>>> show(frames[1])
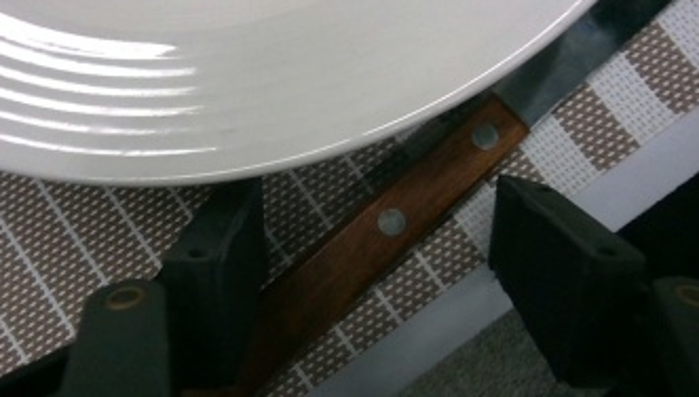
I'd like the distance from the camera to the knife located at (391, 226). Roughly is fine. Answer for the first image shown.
Around 93 millimetres.
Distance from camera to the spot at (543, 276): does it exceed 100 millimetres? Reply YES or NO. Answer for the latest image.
NO.
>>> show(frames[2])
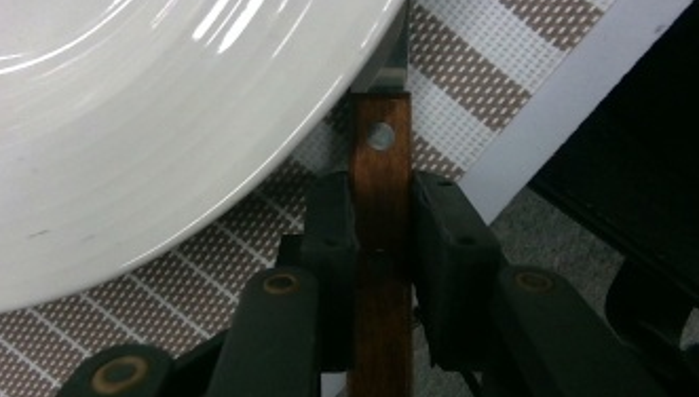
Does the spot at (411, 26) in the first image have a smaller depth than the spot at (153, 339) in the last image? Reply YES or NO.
YES.
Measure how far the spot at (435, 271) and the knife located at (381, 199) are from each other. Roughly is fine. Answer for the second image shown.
Around 20 millimetres.
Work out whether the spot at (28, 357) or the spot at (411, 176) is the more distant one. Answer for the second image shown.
The spot at (28, 357).
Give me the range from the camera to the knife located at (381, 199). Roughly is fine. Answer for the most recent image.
Around 90 millimetres.
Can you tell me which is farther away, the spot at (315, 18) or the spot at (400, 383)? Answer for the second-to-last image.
The spot at (400, 383).
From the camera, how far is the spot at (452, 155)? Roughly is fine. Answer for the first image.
Around 97 millimetres.
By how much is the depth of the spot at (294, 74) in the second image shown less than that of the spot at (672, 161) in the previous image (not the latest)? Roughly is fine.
35 millimetres.
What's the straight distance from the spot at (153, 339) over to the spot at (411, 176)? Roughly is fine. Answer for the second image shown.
Around 80 millimetres.
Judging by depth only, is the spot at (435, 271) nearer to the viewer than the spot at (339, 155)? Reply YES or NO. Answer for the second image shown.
YES.
